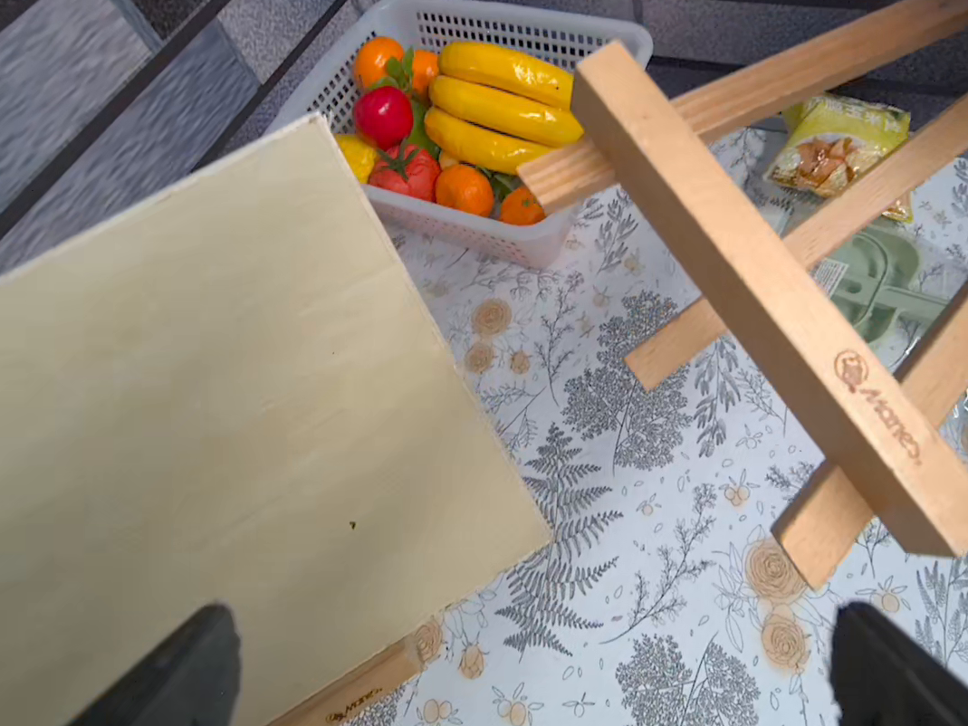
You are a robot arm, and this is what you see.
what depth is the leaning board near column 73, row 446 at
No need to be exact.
~290 mm.
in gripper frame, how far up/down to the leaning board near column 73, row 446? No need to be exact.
Down 109 mm.
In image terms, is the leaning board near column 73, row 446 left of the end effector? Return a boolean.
True
